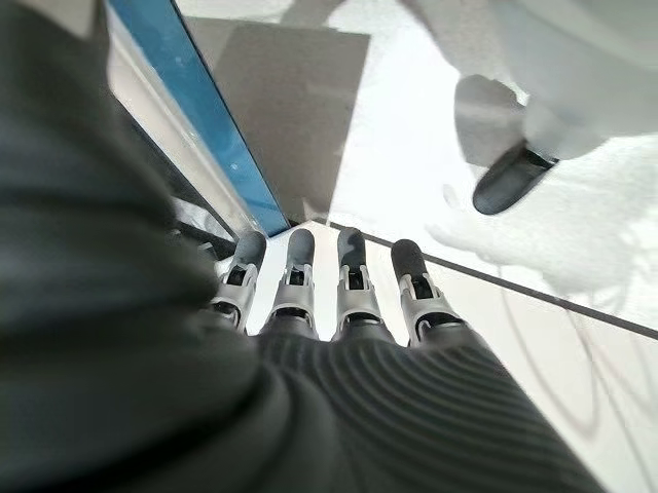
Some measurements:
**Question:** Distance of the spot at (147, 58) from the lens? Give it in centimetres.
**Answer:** 27.2

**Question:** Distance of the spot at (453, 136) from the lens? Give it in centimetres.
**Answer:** 52.6

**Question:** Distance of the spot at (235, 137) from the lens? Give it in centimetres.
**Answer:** 37.8

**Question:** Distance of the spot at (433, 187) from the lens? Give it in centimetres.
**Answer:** 55.1

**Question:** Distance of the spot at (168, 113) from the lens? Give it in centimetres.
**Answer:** 30.3

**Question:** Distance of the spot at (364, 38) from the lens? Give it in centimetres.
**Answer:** 56.9

